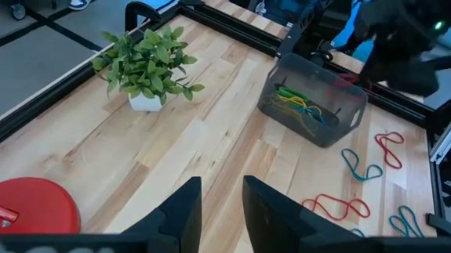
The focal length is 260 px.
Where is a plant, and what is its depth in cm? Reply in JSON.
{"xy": [143, 62], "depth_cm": 38.1}
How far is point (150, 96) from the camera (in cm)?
39.6
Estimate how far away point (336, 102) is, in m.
0.605
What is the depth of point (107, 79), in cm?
42.1
